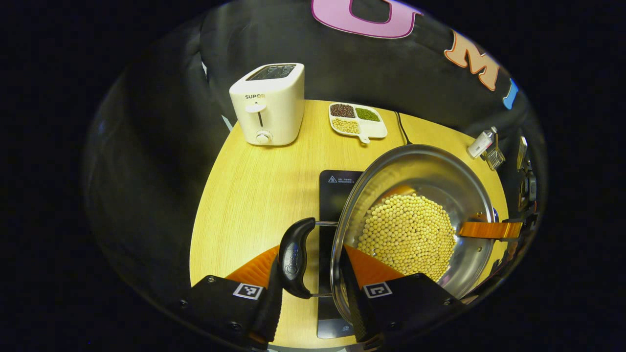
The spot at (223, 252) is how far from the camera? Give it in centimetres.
21.5

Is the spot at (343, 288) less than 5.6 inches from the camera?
Yes.

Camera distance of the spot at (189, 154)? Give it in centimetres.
40.8

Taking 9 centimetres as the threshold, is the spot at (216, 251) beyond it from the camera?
Yes.

